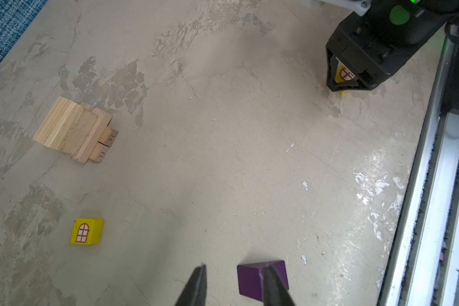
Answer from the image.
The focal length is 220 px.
If a divider is placed between the wood block tower near [76, 129] and the purple roof-shaped block near [253, 281], on which side of it in the image does the purple roof-shaped block near [253, 281] end up, left or right?
=> right
Suppose the frame were flipped horizontally; would the wood block tower near [76, 129] then be leftward of the purple roof-shaped block near [253, 281]?
=> no
If you pan a magnifier downward starting at the photo's top edge, which of the wood block tower near [76, 129] or the purple roof-shaped block near [253, 281] does it pass over first?
=> the wood block tower
